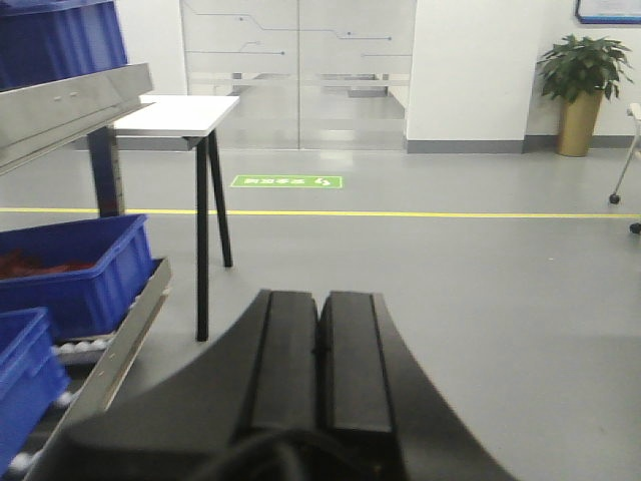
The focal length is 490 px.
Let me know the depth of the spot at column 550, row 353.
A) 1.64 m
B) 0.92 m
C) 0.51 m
A)
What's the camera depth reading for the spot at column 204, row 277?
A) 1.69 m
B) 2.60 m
A)
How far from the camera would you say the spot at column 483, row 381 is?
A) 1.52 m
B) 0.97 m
A)
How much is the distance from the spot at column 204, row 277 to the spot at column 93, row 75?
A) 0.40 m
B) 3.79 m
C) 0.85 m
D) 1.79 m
C)
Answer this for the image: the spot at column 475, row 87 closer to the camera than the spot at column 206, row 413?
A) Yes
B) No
B)
